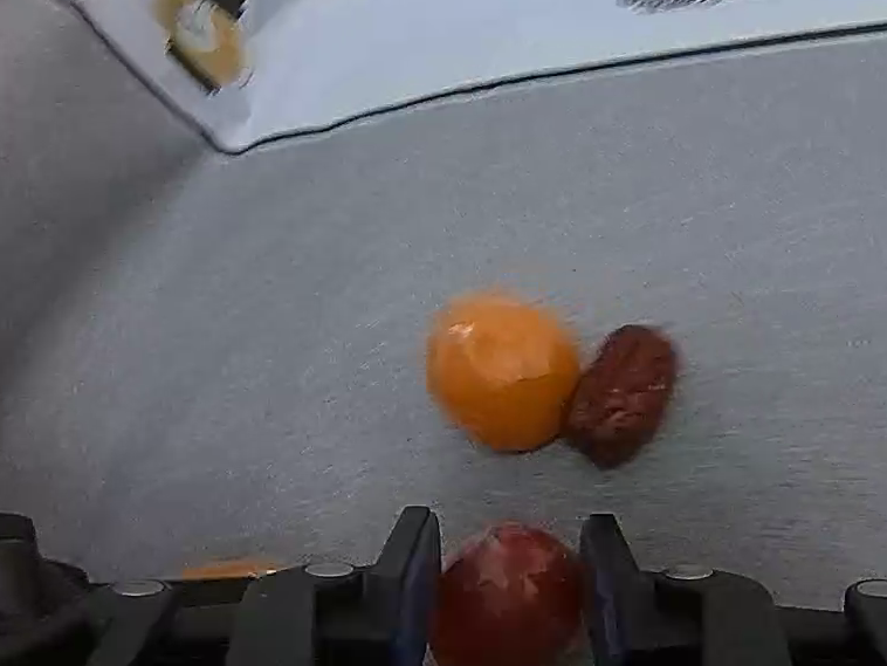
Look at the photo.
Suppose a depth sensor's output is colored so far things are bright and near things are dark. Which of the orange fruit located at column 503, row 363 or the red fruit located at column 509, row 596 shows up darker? the red fruit
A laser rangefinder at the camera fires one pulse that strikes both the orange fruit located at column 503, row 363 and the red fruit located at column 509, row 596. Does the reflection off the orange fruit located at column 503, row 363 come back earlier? no
